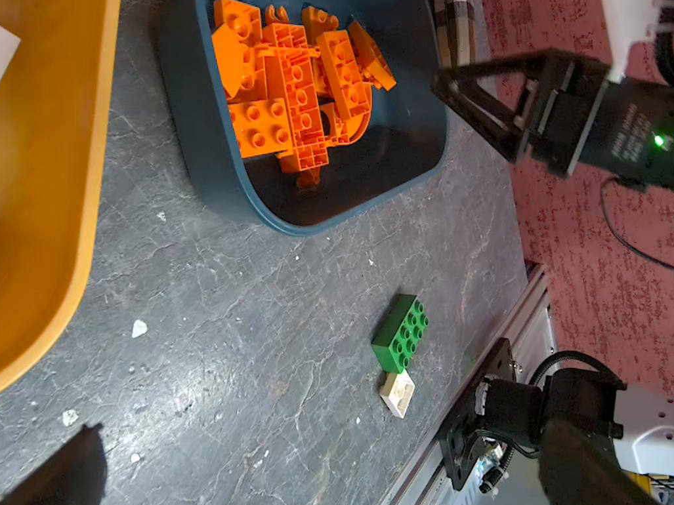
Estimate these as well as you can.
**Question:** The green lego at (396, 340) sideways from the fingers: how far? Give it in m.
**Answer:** right 0.065

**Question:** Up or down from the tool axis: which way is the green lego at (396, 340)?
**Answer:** down

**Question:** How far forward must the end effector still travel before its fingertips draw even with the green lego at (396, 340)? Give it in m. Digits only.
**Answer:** 0.233

